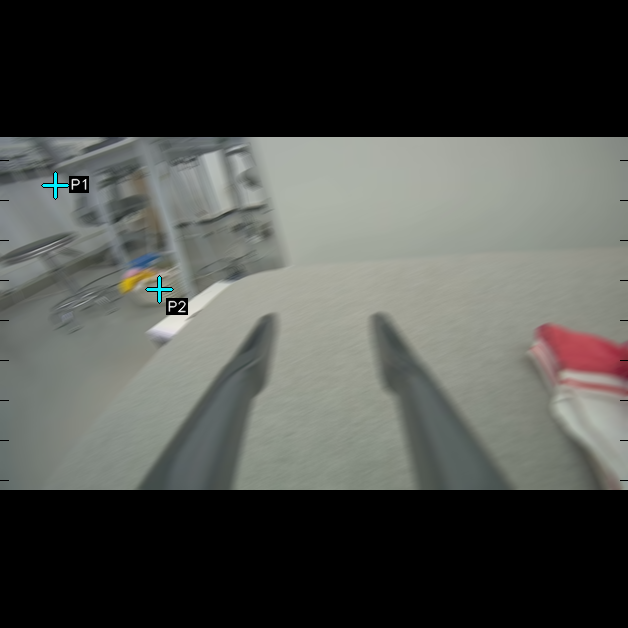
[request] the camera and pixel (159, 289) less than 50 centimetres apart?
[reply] No.
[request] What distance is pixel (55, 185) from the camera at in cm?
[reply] 218.8 centimetres.
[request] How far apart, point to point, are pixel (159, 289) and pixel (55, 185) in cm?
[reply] 220.7 centimetres.
